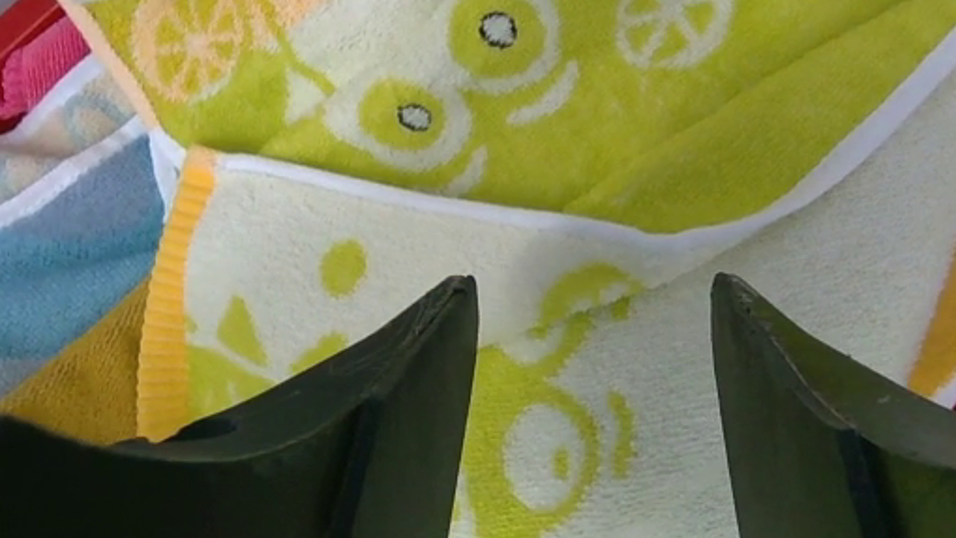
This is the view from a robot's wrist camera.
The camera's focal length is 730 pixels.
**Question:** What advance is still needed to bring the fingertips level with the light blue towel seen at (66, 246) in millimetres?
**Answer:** 48

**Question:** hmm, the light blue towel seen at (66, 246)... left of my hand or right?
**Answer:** left

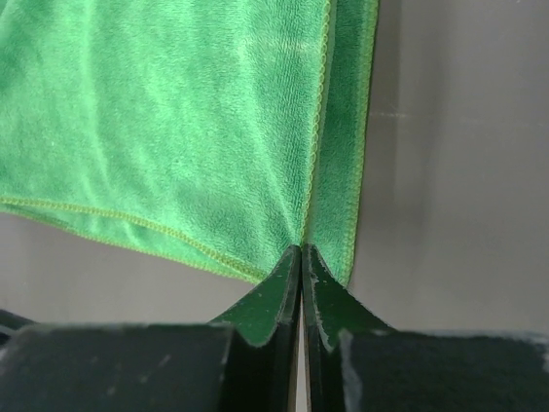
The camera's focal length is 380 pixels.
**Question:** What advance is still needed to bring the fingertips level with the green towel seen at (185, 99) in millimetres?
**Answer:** 90

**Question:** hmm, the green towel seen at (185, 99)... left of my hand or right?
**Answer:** left

